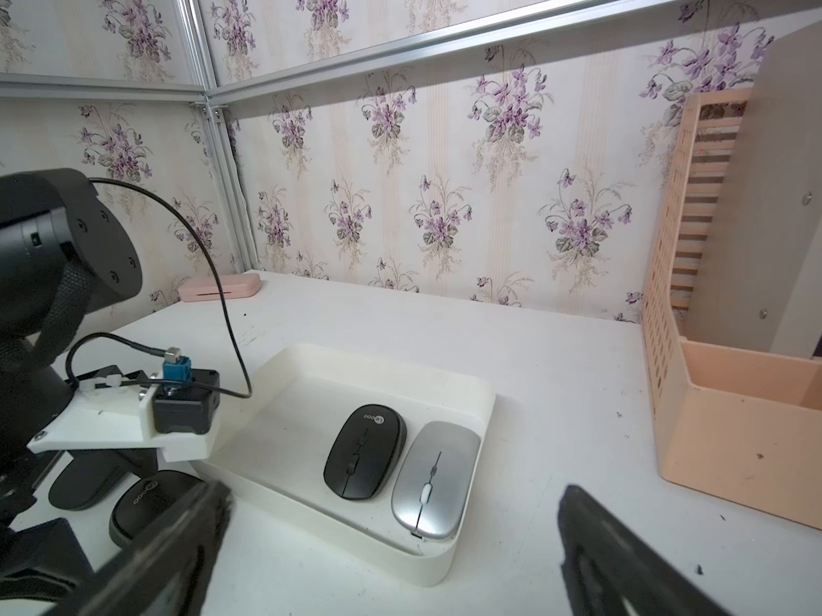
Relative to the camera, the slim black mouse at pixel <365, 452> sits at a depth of thirty-one centimetres.
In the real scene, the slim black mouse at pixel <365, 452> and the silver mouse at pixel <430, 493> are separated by seven centimetres, point to point.
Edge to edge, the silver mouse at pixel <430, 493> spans six centimetres.
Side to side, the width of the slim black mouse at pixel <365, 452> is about six centimetres.
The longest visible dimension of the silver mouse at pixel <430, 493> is ten centimetres.
